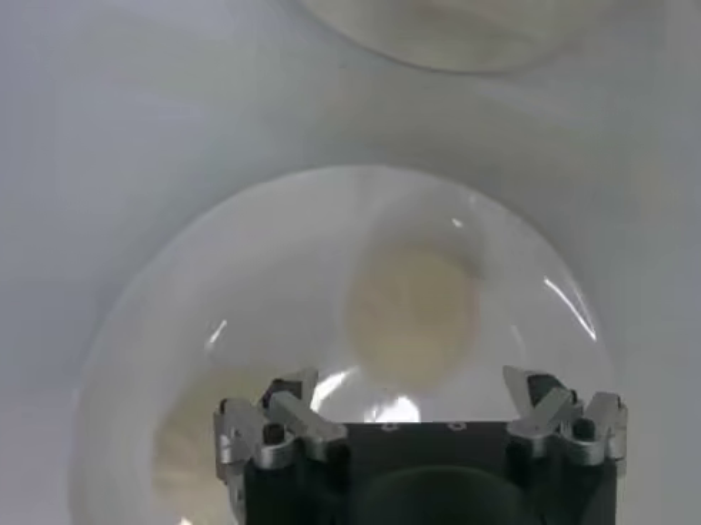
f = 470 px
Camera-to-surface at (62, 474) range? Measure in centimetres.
26.0
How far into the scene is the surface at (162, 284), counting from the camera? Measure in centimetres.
24.9
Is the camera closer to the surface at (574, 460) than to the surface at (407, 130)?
Yep.
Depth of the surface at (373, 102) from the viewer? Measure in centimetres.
29.1
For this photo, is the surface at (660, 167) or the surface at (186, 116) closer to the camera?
surface at (186, 116)
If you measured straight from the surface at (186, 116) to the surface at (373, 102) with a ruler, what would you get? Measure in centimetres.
10.9
